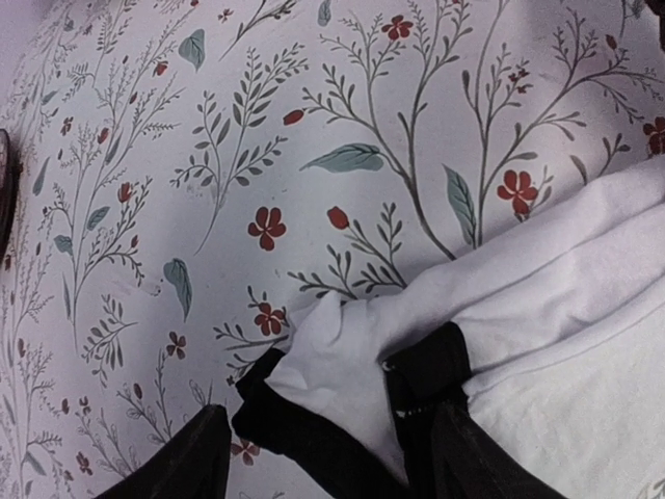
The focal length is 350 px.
(1) So how much further back is point <229, 57> than point <194, 393>, then?
Solution: 2.2 centimeters
(2) So how much further back is point <201, 208> than point <579, 312>, then?
Solution: 6.3 centimeters
(3) How far is point <550, 58> from me, looking through this camera?
Solution: 11.3 centimeters
(4) Let me know the depth of point <193, 129>.
Solution: 15.9 centimeters
